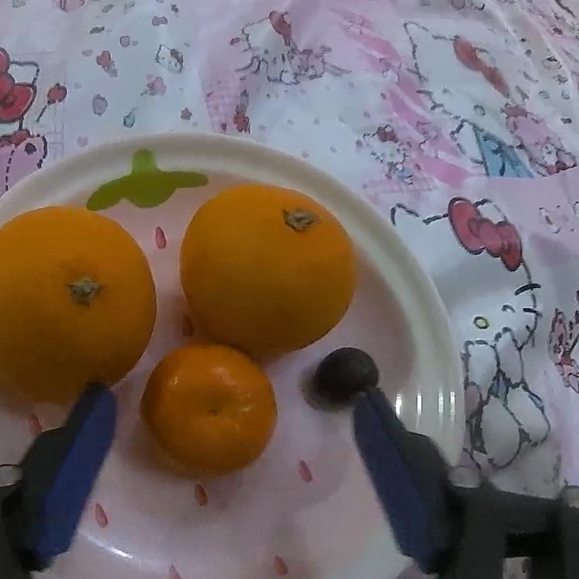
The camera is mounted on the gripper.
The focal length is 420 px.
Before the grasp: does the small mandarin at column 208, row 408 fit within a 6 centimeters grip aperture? yes
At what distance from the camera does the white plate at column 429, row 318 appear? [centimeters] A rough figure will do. 16 centimeters or so.
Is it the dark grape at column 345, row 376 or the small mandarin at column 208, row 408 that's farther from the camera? My answer is the dark grape.
